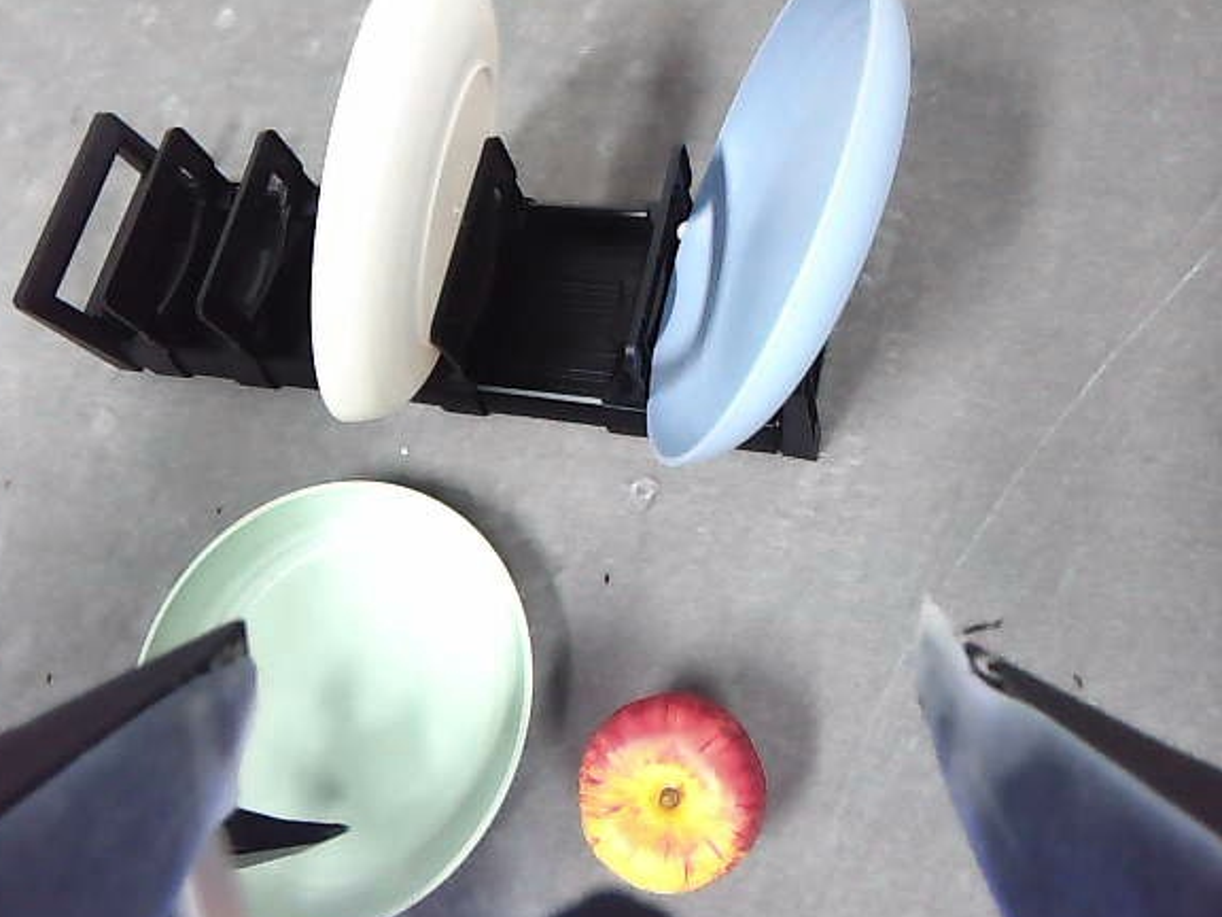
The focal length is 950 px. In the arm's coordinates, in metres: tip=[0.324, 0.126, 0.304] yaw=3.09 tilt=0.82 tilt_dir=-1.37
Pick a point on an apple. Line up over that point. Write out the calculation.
Apple: at (675, 792)
Where the gripper would land: (750, 795)
Gap right in the picture ≈ -0.026 m
Gap up in the picture ≈ 0.002 m
Picture right, in the arm's axes = (cos(yaw), sin(yaw)) = (cos(3.09), sin(3.09)) = (-0.999, 0.052)
Picture up, in the arm's axes = (-sin(yaw), cos(yaw)) = (-0.052, -0.999)
Move = gap right * picture right + gap up * picture up = -0.026 * (-0.999, 0.052) + 0.002 * (-0.052, -0.999) = (0.026, -0.003) m
Target = tip + move = (0.324, 0.126) + (0.026, -0.003) = (0.350, 0.123) m
Length of the move = sqrt(0.026^2 + (-0.003)^2) = 0.026 m
Lined up before the move (within 0.02 m)? 0.026 >= 0.02, so no
